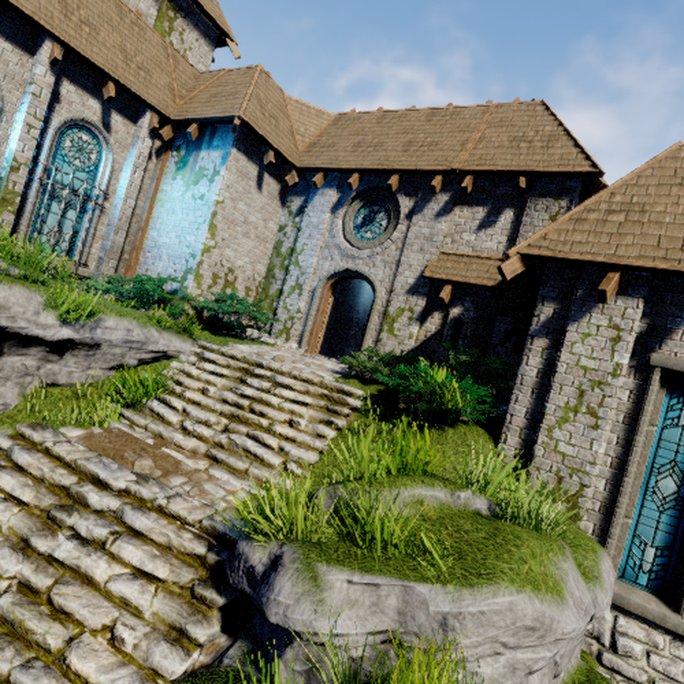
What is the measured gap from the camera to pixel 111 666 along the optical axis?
13.7ft

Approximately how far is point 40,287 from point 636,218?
34.6 feet

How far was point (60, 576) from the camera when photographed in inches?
194

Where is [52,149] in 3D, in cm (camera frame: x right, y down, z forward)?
(-779, -517, 1119)

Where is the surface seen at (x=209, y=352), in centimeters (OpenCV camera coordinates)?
(-334, 24, 1078)

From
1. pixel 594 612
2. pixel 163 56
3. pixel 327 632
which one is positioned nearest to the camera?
pixel 327 632

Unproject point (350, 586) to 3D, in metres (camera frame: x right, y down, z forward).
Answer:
(0.06, 2.08, 3.77)

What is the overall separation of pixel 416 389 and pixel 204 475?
13.2ft

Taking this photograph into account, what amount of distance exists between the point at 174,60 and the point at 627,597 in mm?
18874

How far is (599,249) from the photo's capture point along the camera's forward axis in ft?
25.3

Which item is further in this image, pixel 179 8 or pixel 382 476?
pixel 179 8

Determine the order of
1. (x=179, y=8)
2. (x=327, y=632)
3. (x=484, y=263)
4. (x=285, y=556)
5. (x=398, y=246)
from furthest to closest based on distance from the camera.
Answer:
(x=179, y=8) → (x=398, y=246) → (x=484, y=263) → (x=285, y=556) → (x=327, y=632)

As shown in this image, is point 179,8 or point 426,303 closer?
point 426,303

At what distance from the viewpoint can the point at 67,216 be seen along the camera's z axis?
472 inches

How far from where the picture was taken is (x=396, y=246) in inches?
513

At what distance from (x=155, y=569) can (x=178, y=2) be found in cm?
1990

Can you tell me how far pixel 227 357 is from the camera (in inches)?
417

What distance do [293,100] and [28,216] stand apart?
1015cm

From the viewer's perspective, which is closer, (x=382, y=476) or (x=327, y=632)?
(x=327, y=632)

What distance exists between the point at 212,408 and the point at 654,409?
304 inches

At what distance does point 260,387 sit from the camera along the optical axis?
939 cm

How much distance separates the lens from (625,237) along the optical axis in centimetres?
779

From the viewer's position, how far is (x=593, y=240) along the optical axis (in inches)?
312
